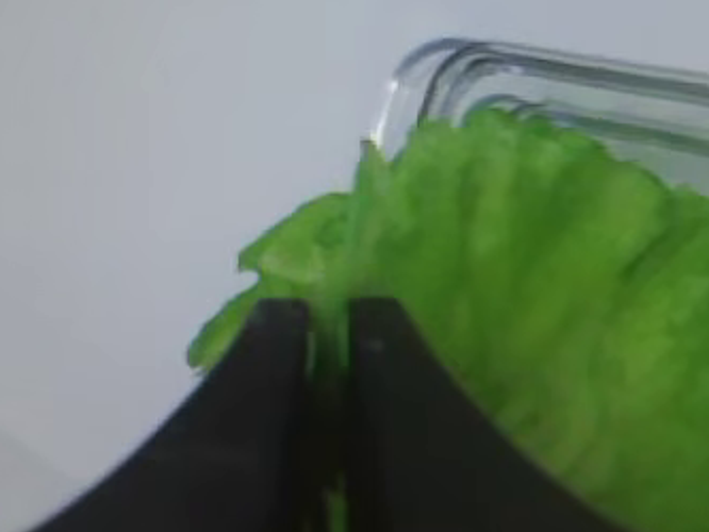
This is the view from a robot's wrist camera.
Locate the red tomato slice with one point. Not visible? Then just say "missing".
missing
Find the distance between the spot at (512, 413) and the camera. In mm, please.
about 161 mm
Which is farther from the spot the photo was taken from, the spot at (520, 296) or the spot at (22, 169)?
the spot at (22, 169)
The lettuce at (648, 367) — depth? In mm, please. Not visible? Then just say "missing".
about 163 mm
